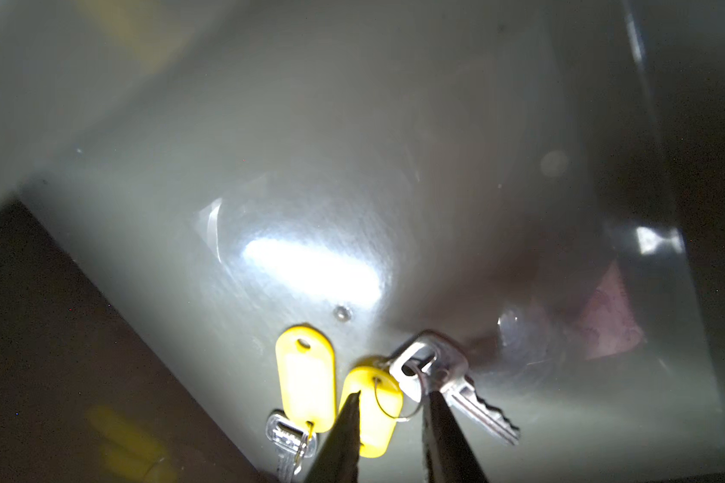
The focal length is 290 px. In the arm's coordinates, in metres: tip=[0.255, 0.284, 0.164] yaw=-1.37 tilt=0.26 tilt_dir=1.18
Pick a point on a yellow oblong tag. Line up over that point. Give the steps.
Yellow oblong tag: at (304, 353)
Where the gripper would land: (400, 390)
Gap right in the picture ≈ -0.036 m
Gap up in the picture ≈ 0.008 m
Picture right, in the arm's axes = (cos(yaw), sin(yaw)) = (cos(-1.37), sin(-1.37)) = (0.199, -0.980)
Picture up, in the arm's axes = (-sin(yaw), cos(yaw)) = (0.980, 0.199)
Move = gap right * picture right + gap up * picture up = -0.036 * (0.199, -0.980) + 0.008 * (0.980, 0.199) = (0.001, 0.037) m
Target = tip + move = (0.255, 0.284) + (0.001, 0.037) = (0.256, 0.321) m
Distance to move = sqrt(0.001^2 + 0.037^2) = 0.037 m
Lined up to begin with (within 0.02 m)? 0.037 >= 0.02, so no
